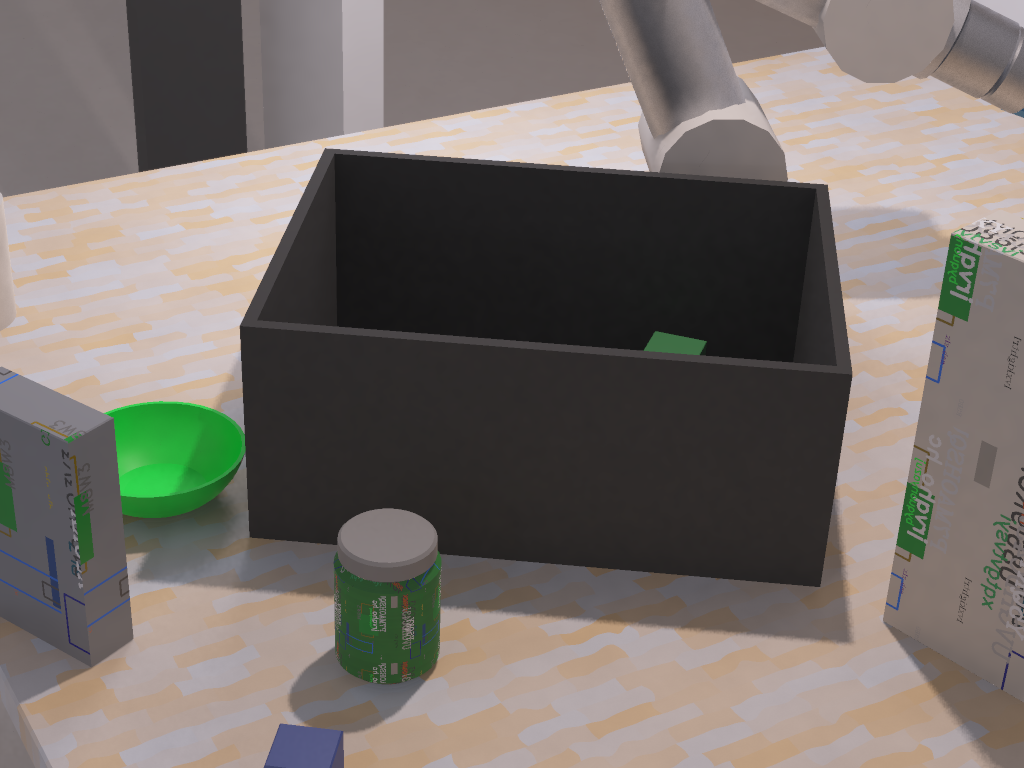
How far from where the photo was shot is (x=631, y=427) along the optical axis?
1.191 meters

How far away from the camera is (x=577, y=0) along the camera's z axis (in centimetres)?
445.8

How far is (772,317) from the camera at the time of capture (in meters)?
1.465

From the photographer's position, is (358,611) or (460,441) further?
(460,441)

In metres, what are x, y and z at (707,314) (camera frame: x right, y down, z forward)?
(0.160, -0.057, 1.470)

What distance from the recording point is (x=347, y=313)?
150.2 cm

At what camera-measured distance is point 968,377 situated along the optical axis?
3.573 ft

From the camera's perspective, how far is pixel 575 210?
1434 millimetres

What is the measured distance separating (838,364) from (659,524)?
16.7cm

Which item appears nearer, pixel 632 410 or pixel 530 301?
pixel 632 410

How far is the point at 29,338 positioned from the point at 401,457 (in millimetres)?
439

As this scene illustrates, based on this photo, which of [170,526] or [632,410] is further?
[170,526]

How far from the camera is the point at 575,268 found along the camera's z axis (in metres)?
1.460

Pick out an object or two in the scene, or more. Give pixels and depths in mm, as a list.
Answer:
- box (61,522): 1091 mm
- jar (387,596): 1093 mm

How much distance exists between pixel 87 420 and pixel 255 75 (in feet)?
9.732

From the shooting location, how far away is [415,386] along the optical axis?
46.90 inches

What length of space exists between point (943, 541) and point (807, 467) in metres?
0.102

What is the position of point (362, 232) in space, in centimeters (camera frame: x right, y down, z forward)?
(-12.2, -12.3, 146.3)
